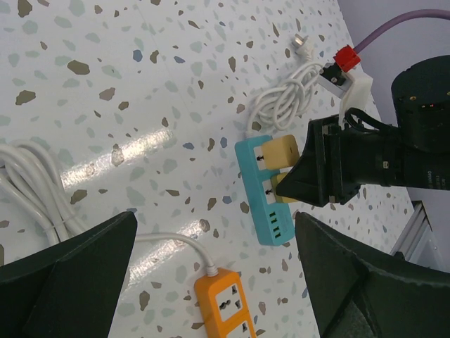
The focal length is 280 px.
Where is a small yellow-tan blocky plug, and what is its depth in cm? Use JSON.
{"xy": [280, 151], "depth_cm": 36.8}
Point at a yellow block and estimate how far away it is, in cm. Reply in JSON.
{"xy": [275, 179], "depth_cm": 38.8}
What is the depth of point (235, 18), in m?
0.438
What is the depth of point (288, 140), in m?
0.368
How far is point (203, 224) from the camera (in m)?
0.358
